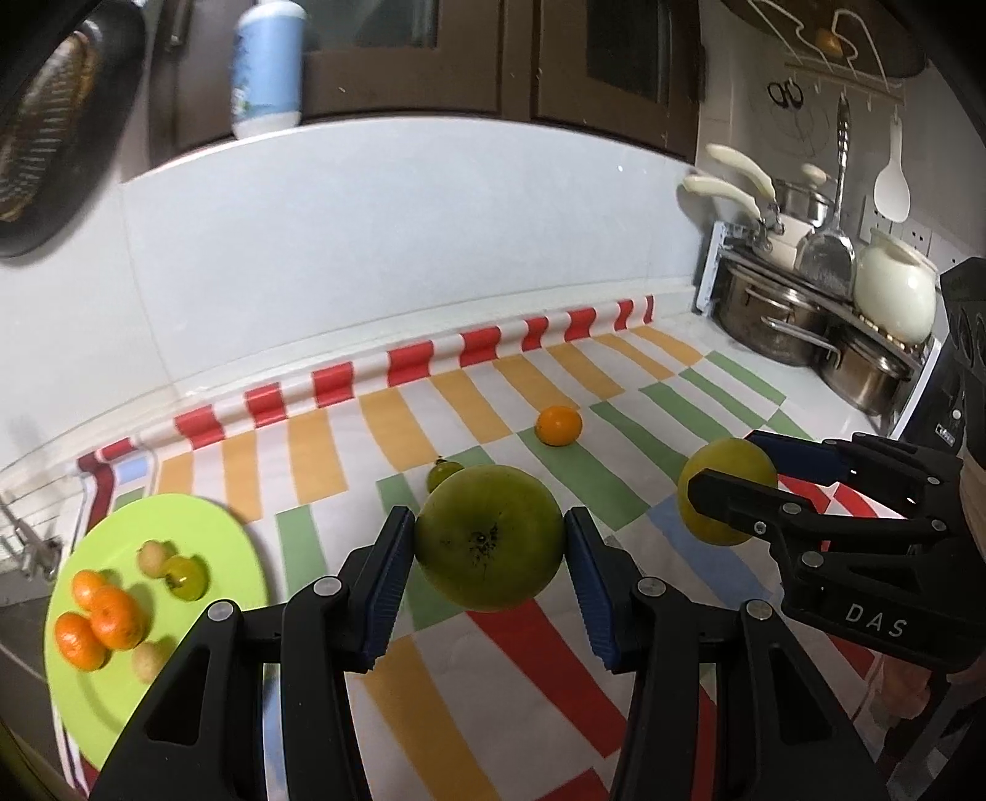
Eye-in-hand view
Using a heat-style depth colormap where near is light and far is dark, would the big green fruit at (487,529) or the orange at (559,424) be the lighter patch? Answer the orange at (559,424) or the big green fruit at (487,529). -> the big green fruit
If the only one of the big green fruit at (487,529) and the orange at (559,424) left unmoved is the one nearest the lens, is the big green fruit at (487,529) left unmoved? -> yes
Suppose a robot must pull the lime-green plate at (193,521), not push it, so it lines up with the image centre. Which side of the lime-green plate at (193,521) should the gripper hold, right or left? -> right
